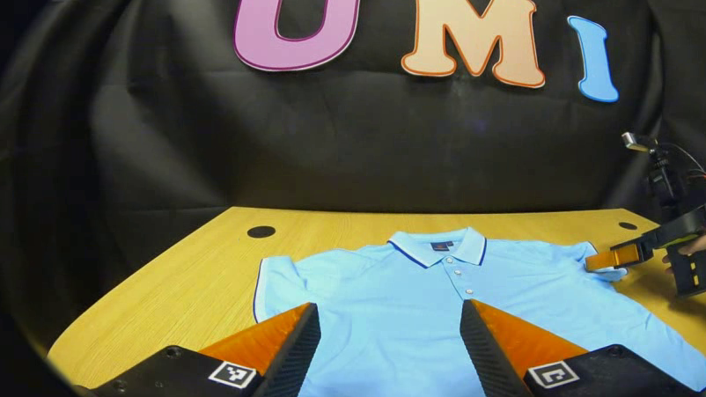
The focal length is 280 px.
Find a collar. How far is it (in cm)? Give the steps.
Position in the image: (412, 243)
Opposite edges: (397, 249), (486, 246)
Size in pixels = √((486 − 397)² + (249 − 246)²) = 89 px
Actual size ≈ 14.0 cm
Distance = focal length × actual size / size in pixels = 280 × 14.0 / 89 = 44.0 cm
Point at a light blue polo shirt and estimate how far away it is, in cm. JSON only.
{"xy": [392, 349], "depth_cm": 20.4}
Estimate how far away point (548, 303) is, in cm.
25.4
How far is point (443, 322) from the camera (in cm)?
24.3
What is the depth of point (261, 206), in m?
0.570
